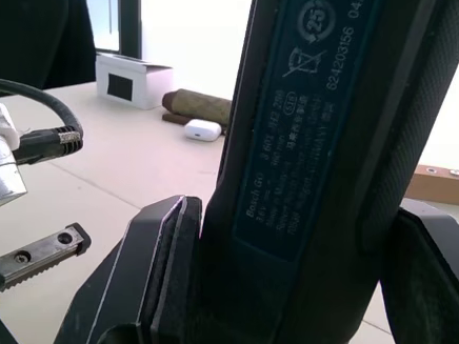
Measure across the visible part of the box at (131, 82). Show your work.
True size ≈ 7.5 cm
Endpoints: (127, 102), (137, 60)
Size in the image = √((137 - 127)² + (102 - 60)²) = 43 px
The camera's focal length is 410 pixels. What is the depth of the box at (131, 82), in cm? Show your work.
Depth = focal length · true size / size in the image = 410 · 7.5 / 43 = 71.5 cm
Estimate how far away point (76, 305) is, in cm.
6.1
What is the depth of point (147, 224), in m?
0.07
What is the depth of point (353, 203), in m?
0.07
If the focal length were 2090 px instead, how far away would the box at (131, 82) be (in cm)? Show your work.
Depth = focal length · true size / size in the image = 2090 · 7.5 / 43 = 364.5 cm
